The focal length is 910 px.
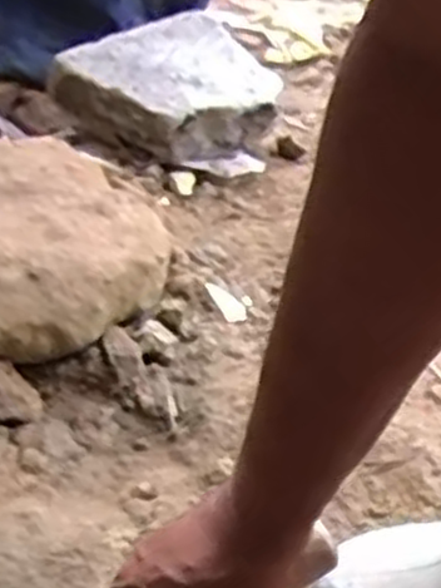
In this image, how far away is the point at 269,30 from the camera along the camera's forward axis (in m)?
1.608

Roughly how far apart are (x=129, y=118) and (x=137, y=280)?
29.8 centimetres

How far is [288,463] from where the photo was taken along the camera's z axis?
402 millimetres

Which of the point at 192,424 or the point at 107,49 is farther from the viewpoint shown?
the point at 107,49

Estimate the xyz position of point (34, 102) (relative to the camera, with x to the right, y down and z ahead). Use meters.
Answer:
(-0.245, -0.250, 1.216)

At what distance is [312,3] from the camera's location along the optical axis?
170.1 cm

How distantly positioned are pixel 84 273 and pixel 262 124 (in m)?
0.425

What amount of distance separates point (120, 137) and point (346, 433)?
2.566 ft

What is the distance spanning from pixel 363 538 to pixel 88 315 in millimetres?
330

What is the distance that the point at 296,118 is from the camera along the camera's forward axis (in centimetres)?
136.0

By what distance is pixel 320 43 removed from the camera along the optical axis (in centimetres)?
159.2

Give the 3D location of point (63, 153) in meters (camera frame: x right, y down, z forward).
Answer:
(-0.171, -0.151, 1.002)

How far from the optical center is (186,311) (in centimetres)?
88.8

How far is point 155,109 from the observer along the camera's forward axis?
1086 millimetres

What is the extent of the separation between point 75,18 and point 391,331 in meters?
0.982

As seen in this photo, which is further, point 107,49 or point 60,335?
point 107,49

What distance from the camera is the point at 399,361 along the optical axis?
39.3cm

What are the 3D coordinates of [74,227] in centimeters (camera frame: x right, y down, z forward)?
(-14.2, -6.4, 89.2)

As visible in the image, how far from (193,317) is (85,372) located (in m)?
0.122

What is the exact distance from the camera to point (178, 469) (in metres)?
0.762
